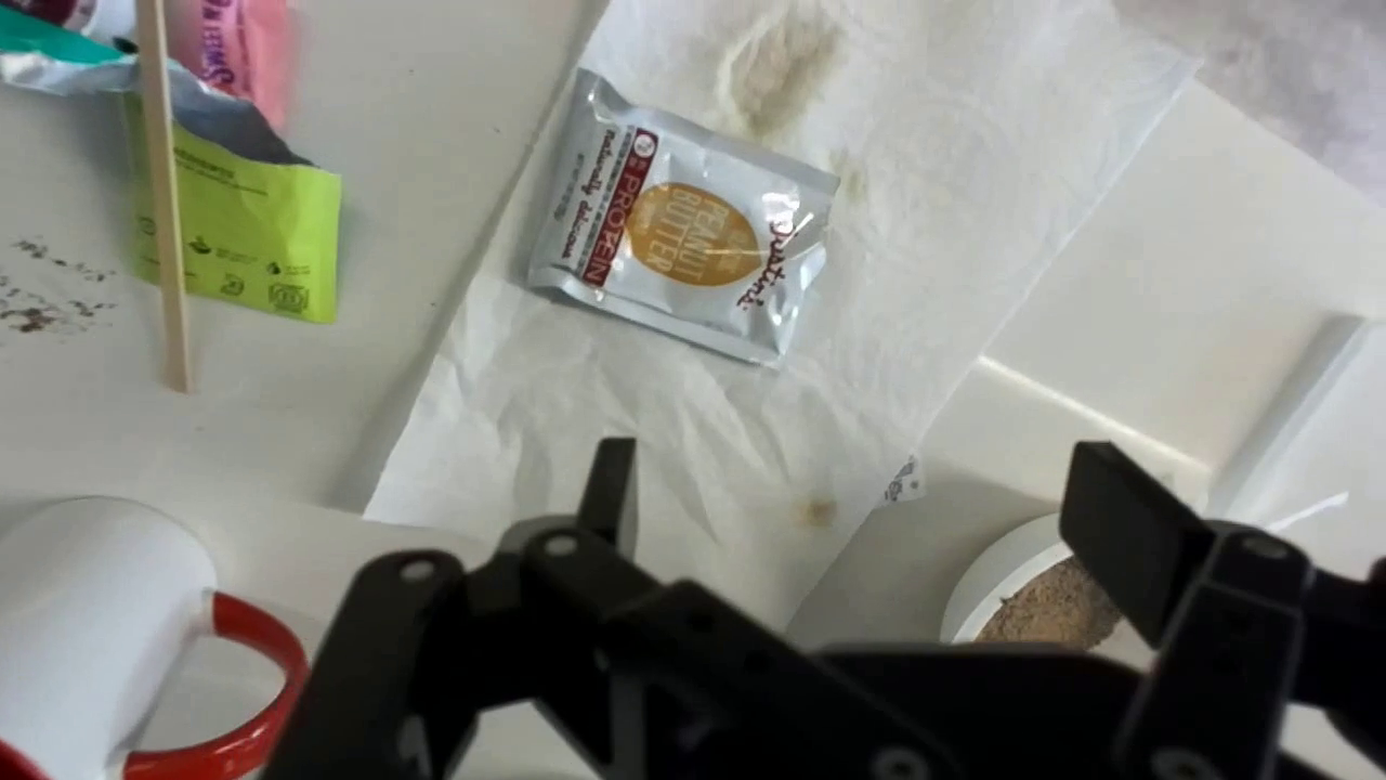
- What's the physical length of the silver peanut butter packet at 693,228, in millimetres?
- Approximately 97 millimetres.
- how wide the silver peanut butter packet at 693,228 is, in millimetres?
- My estimate is 68 millimetres.
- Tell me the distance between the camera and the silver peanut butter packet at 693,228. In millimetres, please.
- Estimated at 266 millimetres.
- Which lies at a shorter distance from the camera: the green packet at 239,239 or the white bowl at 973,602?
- The green packet, it seems.
